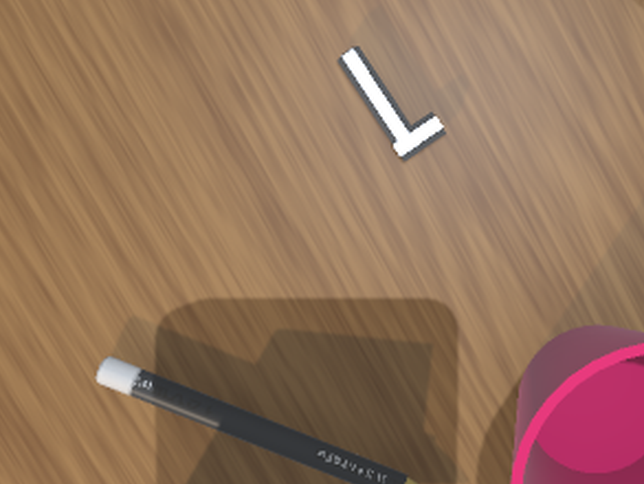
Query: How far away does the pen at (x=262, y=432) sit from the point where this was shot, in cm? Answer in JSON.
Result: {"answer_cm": 33.7}
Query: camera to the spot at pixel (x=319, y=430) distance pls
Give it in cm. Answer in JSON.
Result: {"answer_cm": 34.5}
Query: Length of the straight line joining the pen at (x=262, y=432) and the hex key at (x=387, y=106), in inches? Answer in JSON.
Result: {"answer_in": 4.9}
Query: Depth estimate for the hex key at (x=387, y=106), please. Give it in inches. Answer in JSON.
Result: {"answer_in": 12.8}
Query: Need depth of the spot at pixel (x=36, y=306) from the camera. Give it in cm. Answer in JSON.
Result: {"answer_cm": 35.4}
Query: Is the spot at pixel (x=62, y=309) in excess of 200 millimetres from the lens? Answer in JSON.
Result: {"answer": true}
